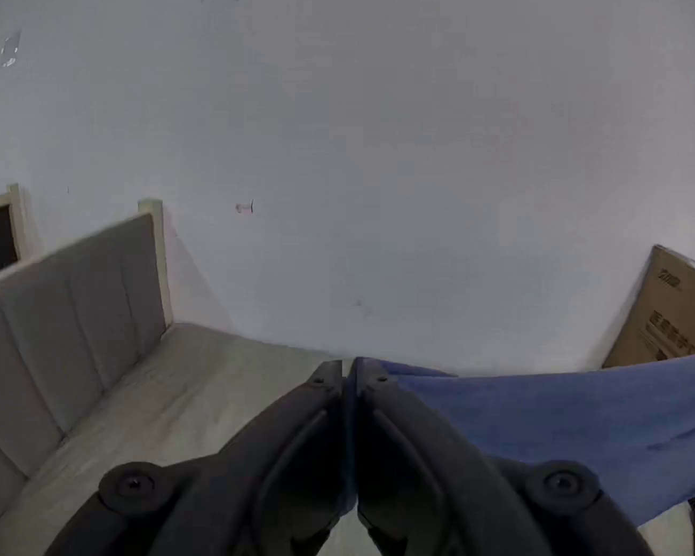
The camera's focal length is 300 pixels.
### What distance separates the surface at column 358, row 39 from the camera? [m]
0.514 metres from the camera.

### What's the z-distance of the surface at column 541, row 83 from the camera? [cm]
Estimated at 50.4 centimetres.

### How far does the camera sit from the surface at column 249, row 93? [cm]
That's 58.4 centimetres.

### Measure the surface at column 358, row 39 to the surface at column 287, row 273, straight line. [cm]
Around 58.7 centimetres, point to point.

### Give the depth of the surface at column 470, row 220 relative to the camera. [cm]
That's 66.1 centimetres.

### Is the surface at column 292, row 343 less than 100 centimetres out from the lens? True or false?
True.

